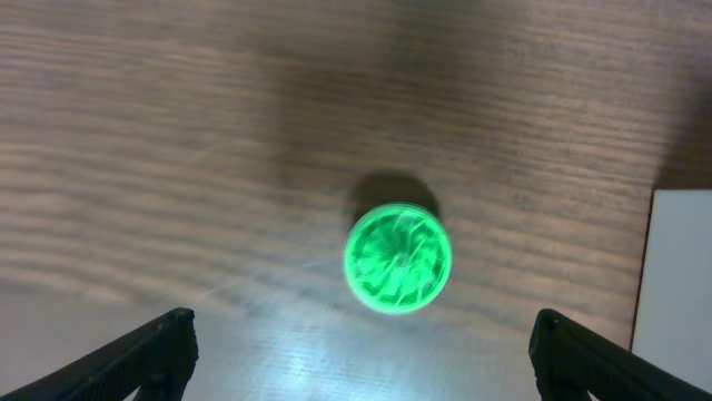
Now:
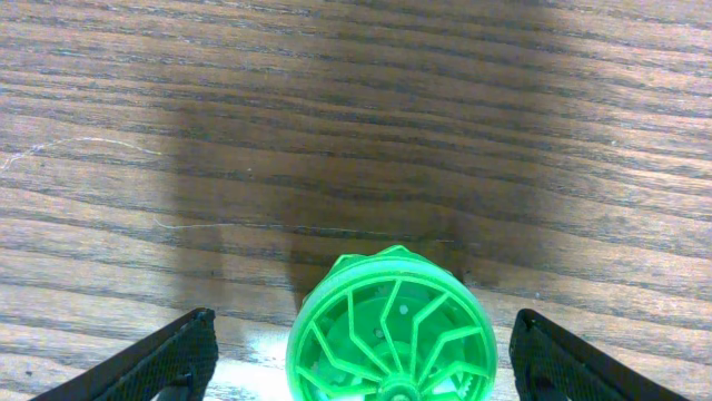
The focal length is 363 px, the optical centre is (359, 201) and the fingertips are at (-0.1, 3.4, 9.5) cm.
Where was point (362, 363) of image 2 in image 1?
[382, 254]
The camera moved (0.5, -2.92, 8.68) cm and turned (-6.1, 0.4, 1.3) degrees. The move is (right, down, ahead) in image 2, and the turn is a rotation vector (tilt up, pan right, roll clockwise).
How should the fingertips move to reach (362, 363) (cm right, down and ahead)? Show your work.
Same point in image 1: (382, 254)
Lens distortion: small
Without the rotation = (382, 254) rotated by (6.1, -0.4, -1.3) degrees = (380, 214)
Shift in y = 214 − 363 = -149 px
Pixels from centre = 214 − 201 = 13 px
Depth = (focal length × move down − pixels from centre × move ahead) / shift = (363 × (-2.92) − 13 × 8.68) / (-149) = (-1059.96 − 112.84) / (-149) = -1172.8 / (-149) = 7.9 cm
Right of the camera = (x − centre x) × depth / focal length = (362 − 359) × 7.9 / 363 = 0.1 cm
Down from the camera = (y − centre y) × depth / focal length = (363 − 201) × 7.9 / 363 = 3.5 cm
Offset = (right, down, depth) − fingertips = (0.1, 3.5, 7.9) − (-0.1, 3.4, 9.5) = (0.2, 0.1, -1.6) cm
Between the fingers? yes
